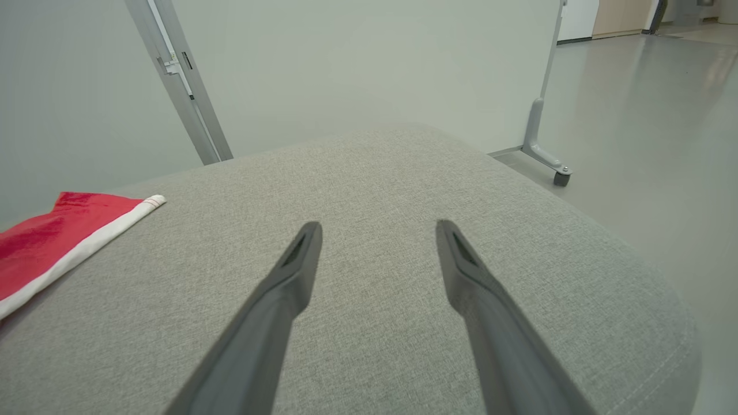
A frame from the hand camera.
From the lens, the garment seen at (51,241) is about 28.0 centimetres away.
Of the two, the wheeled stand leg seen at (533,131) and the point at (605,109), the farther is the point at (605,109).
The straight-line distance between the garment seen at (51,241) and the wheeled stand leg seen at (533,131) is 118.9 centimetres.
In this image, the depth of the point at (170,129) is roughly 65.0 centimetres.
The 3D distance between the point at (304,300) and the point at (165,21) comes to 72.7 centimetres.
The distance from the camera to the point at (304,300) is 8.6 centimetres.
